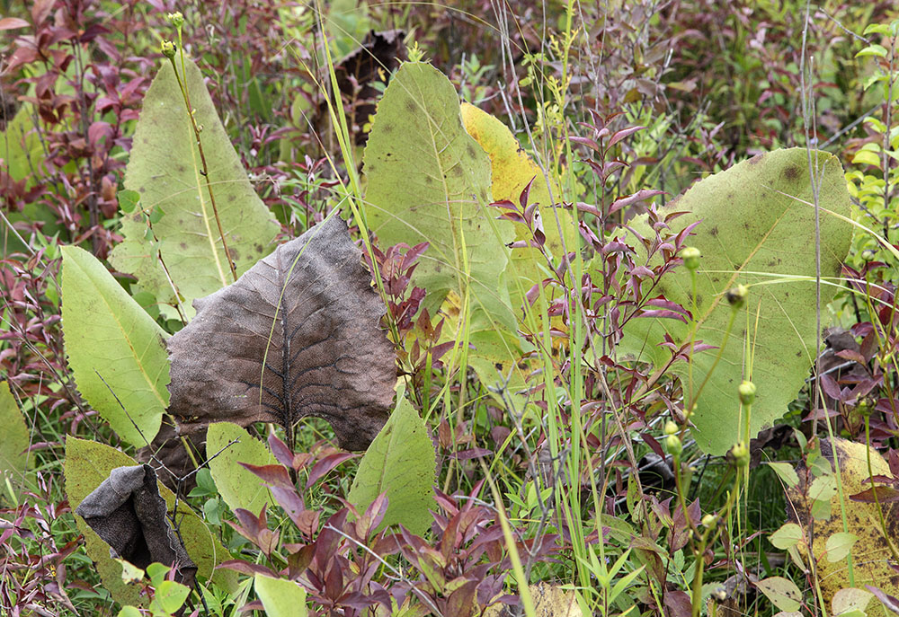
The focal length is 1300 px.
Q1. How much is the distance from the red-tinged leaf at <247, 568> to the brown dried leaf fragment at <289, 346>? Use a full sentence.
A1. The actual distance between the red-tinged leaf at <247, 568> and the brown dried leaf fragment at <289, 346> is close to 1.1 ft.

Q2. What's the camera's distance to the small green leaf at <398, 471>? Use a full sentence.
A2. The distance between the lens and the small green leaf at <398, 471> is 4.6 ft.

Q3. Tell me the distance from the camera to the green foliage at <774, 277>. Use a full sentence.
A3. In this image, the depth of the green foliage at <774, 277> is roughly 4.9 ft.

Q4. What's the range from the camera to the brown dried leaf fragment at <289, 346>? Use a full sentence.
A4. The photo places the brown dried leaf fragment at <289, 346> at a depth of 4.9 ft.

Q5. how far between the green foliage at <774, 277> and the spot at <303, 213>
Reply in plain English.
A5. Straight-line distance, the green foliage at <774, 277> to the spot at <303, 213>: 2.2 ft.

